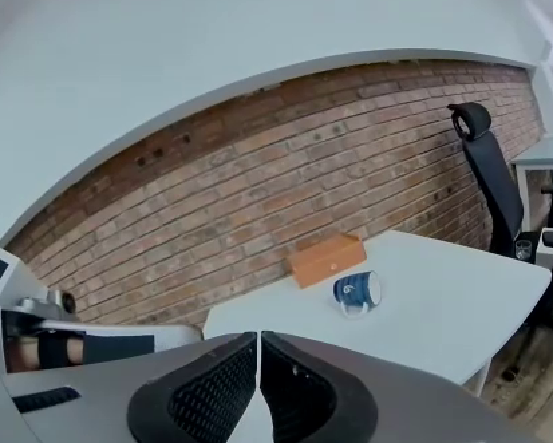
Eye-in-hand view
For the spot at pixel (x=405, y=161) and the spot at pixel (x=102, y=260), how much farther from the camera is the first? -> Around 13.2 cm, I think.
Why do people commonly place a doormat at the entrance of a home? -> A doormat allows people to wipe dirt and moisture from their shoes before entering.
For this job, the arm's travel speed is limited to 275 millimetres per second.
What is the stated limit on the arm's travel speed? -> 275 millimetres per second
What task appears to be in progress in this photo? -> Handling objects on a table
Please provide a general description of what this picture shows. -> The picture shows a tilted view of a white table holding a blue patterned mug and an orange-brown box, with a dark gripper in the foreground and a brick wall and a black office chair in the background.
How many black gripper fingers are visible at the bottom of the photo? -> Two
